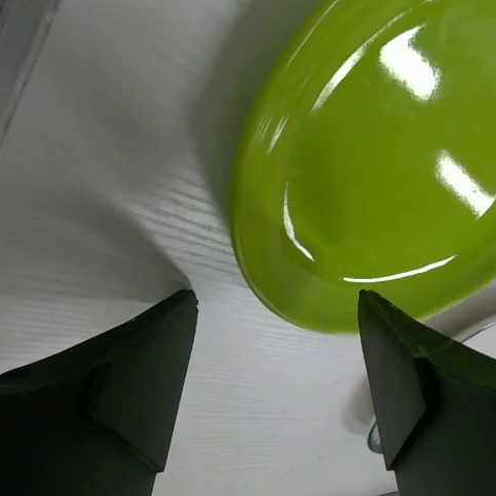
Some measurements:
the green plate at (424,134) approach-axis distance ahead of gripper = 3.6 centimeters
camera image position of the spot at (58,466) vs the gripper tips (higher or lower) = lower
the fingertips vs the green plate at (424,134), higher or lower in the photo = lower
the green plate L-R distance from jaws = right 5.1 centimeters
